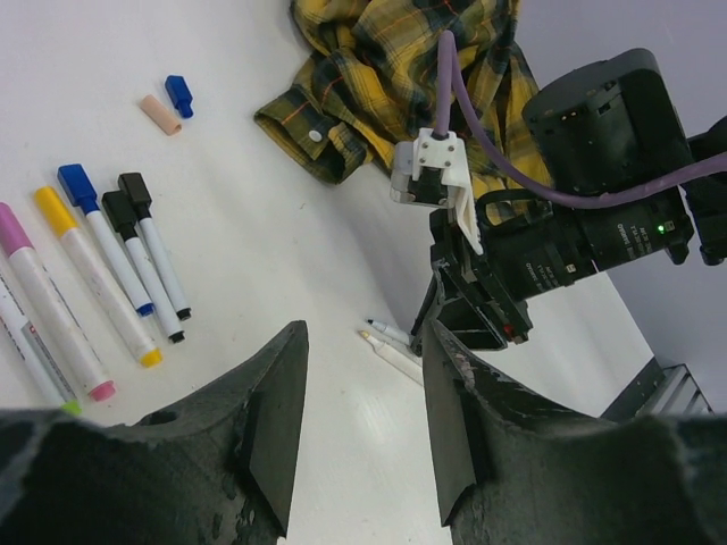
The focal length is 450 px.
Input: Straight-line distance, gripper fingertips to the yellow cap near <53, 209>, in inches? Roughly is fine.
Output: 8
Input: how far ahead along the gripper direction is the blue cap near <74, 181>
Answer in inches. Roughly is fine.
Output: 5
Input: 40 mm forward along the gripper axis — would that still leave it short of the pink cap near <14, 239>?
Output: yes
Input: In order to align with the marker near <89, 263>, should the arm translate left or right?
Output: left
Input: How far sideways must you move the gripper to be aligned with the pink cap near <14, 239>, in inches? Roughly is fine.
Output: left: 7
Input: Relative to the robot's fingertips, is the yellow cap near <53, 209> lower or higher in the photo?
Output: higher
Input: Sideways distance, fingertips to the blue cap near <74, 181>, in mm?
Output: left: 176
